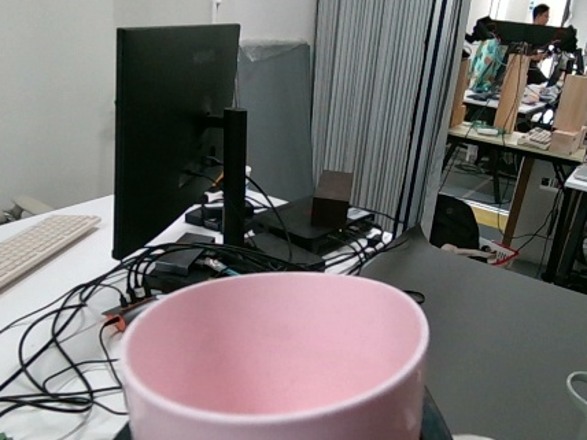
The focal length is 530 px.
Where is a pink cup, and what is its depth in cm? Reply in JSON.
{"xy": [274, 384], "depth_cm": 15.3}
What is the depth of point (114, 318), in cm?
85.4
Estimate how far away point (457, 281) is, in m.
1.14
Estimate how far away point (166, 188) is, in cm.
86.1
